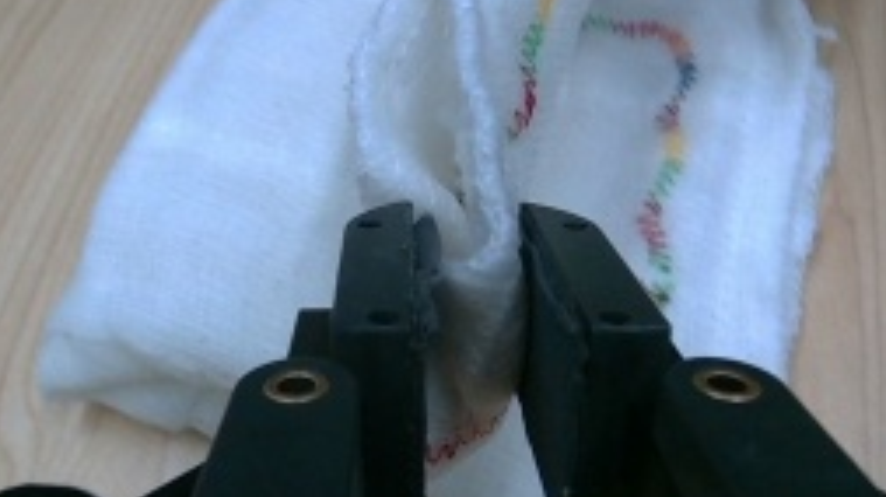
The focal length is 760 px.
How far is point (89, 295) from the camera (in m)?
0.146
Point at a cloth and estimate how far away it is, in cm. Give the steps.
Pixel: (313, 120)
Edges: (167, 81), (799, 277)
Span in pixels = sqrt((799 - 167)**2 + (277 - 81)**2) = 662 px
Real span ~ 13.7 cm
Depth = focal length * real span / span in pixels = 760 * 13.7 / 662 = 15.7 cm
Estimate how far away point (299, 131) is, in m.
0.151
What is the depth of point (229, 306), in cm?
14.0
